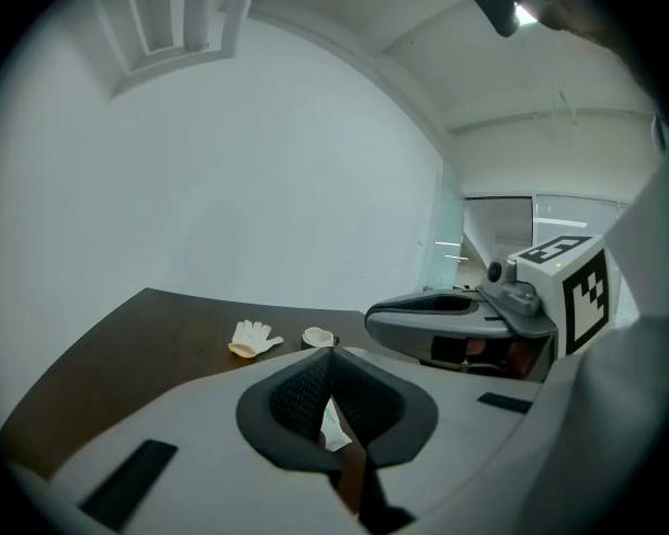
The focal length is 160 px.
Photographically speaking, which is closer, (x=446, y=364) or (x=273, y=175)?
(x=446, y=364)

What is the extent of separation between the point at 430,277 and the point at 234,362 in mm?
2040

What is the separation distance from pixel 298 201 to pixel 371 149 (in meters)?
0.77

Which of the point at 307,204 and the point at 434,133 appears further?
the point at 434,133

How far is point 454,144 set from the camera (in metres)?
2.23

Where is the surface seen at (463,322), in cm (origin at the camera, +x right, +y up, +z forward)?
(8.2, -3.5, 8.7)

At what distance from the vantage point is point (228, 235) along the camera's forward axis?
697 mm

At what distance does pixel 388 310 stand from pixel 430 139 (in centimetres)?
286.1

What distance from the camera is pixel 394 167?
4.197ft

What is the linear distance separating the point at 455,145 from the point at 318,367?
384.4 centimetres

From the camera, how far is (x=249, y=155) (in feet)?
2.24

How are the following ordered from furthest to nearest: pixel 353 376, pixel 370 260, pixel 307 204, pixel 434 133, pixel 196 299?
1. pixel 434 133
2. pixel 370 260
3. pixel 307 204
4. pixel 196 299
5. pixel 353 376

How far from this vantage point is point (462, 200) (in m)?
2.19

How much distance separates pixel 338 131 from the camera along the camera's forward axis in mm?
932

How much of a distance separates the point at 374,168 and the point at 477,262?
373.4 centimetres

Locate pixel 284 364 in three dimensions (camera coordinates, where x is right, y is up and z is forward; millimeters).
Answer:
(-27, -52, 79)

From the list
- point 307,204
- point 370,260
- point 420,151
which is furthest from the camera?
point 420,151

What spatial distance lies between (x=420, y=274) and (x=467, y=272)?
2.78m

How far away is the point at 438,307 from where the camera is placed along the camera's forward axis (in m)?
0.14

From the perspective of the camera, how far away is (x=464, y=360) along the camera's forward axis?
81 mm

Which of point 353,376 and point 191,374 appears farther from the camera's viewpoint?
point 191,374

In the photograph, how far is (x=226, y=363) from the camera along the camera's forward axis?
1.117ft

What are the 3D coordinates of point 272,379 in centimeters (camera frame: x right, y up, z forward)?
(-2.7, -5.0, 6.3)
